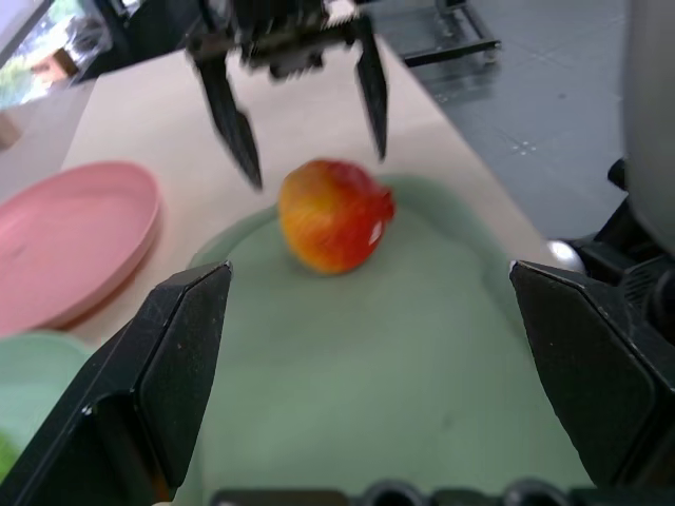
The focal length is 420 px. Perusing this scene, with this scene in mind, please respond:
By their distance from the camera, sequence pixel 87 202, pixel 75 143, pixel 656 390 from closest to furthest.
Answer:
pixel 656 390 < pixel 87 202 < pixel 75 143

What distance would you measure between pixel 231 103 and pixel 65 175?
0.830ft

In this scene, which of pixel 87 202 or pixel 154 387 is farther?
pixel 87 202

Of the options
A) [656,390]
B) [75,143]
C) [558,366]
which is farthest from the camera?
[75,143]

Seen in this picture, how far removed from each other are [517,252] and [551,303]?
17.4cm

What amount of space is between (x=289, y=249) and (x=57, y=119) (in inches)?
18.38

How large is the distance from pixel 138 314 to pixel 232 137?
0.177 m

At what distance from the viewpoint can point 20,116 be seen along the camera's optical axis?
1.935ft

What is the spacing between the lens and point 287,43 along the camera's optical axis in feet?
0.716

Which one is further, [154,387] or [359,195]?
[359,195]

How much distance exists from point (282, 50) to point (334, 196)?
3.23 inches

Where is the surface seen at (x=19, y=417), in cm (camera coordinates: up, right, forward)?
(-9.6, -18.4, 23.9)

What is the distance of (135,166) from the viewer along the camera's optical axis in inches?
14.72

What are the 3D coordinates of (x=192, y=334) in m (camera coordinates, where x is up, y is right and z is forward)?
(-0.015, -0.026, 0.076)

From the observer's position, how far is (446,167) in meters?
0.313

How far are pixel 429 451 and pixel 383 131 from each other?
17.5 centimetres

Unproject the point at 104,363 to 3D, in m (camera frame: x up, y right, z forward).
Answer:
(-0.017, -0.035, 0.063)

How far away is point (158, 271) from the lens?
0.995 feet

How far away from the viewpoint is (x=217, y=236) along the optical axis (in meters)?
0.311

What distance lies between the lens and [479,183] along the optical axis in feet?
0.964

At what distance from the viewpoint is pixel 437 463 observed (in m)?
0.179

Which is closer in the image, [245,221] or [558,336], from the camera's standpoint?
[558,336]

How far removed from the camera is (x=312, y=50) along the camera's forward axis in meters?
0.227
